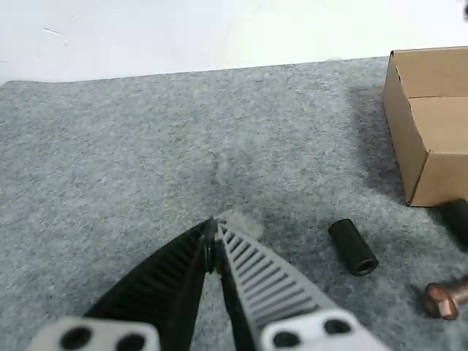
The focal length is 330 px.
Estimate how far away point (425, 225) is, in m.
0.22
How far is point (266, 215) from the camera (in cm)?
25.0
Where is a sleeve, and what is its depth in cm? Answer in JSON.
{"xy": [353, 248], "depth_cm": 20.4}
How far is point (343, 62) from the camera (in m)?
0.41
